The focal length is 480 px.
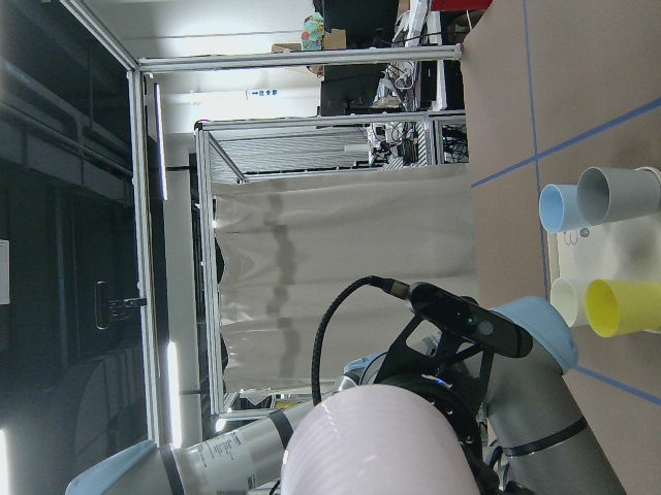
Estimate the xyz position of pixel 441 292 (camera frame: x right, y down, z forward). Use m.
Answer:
(0.083, 0.035, 0.361)

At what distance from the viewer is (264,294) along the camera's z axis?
6.239 ft

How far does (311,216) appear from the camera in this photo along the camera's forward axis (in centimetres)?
190.0

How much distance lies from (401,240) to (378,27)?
98.3 centimetres

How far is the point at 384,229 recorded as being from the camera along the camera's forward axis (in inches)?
75.08

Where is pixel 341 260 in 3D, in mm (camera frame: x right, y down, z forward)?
(38, 58, 1913)

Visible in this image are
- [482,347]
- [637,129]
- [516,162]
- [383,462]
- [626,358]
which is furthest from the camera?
[516,162]

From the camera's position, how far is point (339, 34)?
2.089 m

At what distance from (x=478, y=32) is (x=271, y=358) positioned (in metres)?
1.362

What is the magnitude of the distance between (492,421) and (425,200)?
1.525m

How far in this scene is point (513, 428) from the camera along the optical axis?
41.4 centimetres

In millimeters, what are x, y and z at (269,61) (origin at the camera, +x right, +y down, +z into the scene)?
(-174, -513, 1323)

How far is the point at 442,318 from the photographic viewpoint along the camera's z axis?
1.177 ft

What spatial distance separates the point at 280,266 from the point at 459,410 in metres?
1.616

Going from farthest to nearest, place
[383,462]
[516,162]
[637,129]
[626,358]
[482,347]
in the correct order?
[516,162], [626,358], [637,129], [482,347], [383,462]

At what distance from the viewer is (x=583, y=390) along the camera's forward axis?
2.734ft

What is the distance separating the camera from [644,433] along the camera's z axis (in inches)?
26.63

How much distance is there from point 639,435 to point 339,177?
4.604 feet

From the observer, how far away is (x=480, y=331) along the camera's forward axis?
356mm

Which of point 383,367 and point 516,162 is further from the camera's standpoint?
point 516,162

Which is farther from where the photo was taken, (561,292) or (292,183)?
(292,183)

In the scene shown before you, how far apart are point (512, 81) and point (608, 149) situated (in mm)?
378

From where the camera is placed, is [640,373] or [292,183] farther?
[292,183]
